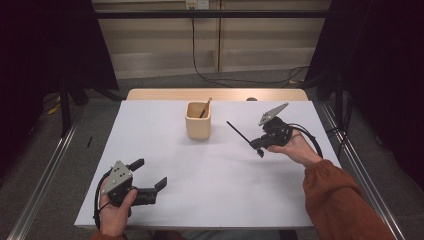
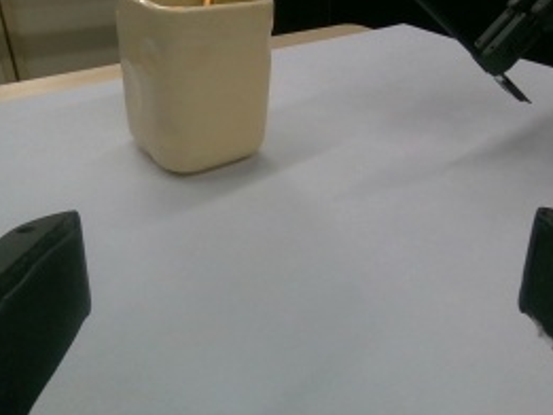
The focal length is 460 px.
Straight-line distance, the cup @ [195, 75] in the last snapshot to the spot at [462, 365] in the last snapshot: 205 millimeters.
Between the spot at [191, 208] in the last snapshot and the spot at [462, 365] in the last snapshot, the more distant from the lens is the spot at [191, 208] in the last snapshot.
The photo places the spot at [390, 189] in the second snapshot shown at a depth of 319 millimeters.
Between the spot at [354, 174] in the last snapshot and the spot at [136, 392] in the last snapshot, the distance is 210 millimeters.
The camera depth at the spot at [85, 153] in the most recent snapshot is 327 millimeters.
